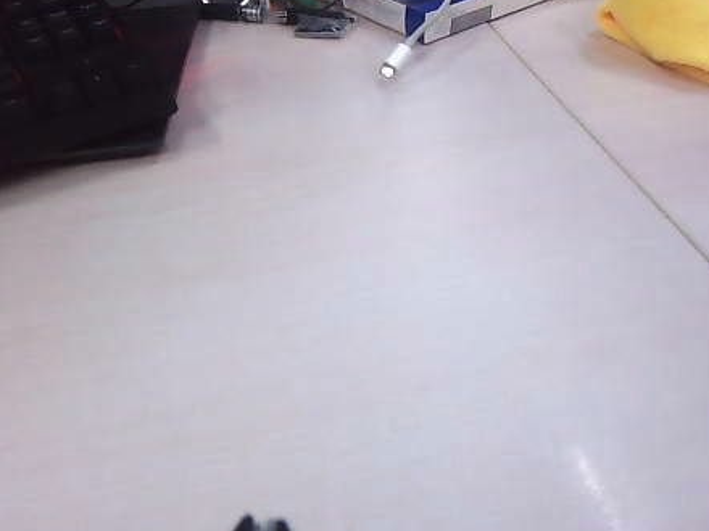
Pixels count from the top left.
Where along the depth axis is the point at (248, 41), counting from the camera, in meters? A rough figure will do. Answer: 0.53 m from the camera.
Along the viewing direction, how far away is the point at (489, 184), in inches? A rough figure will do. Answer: Maybe 14 in.
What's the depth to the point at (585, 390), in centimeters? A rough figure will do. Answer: Around 26 cm.
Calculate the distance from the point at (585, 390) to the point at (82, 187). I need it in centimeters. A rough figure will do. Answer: Best guess: 27 cm.
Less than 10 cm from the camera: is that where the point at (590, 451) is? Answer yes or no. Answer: No.
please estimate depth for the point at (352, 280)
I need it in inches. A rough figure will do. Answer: Roughly 12 in.
